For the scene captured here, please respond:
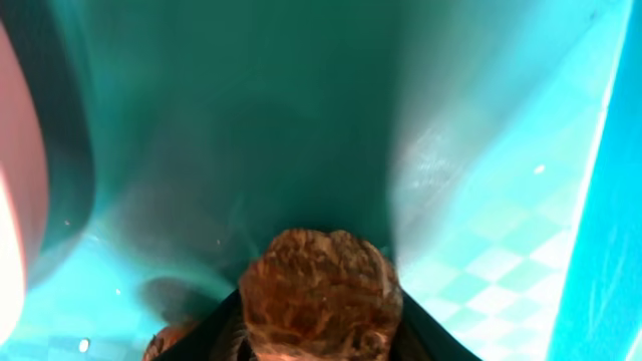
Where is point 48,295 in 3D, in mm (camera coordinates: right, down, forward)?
(-83, 35, 98)

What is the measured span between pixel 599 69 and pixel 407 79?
36 millimetres

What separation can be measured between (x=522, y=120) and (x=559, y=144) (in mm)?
11

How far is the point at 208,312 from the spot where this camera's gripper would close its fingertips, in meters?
0.037

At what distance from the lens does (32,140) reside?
6.6cm

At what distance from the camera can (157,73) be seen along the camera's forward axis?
6.1 cm

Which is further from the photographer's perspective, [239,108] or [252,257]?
[252,257]

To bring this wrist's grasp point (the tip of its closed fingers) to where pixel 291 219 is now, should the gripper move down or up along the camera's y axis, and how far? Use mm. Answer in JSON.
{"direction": "up", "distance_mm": 24}

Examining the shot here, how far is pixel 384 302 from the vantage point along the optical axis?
0.071 m

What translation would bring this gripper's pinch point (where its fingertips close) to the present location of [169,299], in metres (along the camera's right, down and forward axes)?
(-0.046, 0.002, 0.004)

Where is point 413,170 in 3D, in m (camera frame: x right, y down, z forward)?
(0.021, -0.002, 0.073)

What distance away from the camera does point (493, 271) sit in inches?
3.65

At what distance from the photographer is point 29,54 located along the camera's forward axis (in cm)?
5.9

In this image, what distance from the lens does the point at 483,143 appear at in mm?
69

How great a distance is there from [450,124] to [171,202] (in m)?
0.066

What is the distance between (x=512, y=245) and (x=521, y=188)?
0.064 feet

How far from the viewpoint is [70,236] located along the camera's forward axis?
84 mm

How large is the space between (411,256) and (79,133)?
0.084 m

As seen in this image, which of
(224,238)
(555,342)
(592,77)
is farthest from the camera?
(555,342)

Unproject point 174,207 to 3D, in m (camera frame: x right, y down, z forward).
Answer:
(-0.036, 0.006, 0.079)

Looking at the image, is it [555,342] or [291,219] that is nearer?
[291,219]

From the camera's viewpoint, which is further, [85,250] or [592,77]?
[85,250]

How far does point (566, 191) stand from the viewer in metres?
0.076

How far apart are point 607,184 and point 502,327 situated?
60 millimetres

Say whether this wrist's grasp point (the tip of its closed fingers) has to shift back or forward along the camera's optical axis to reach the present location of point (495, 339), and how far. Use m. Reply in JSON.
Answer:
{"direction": "forward", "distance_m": 0.018}

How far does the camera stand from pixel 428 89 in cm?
6.2

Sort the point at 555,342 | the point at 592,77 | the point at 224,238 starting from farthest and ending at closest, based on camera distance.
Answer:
1. the point at 555,342
2. the point at 224,238
3. the point at 592,77
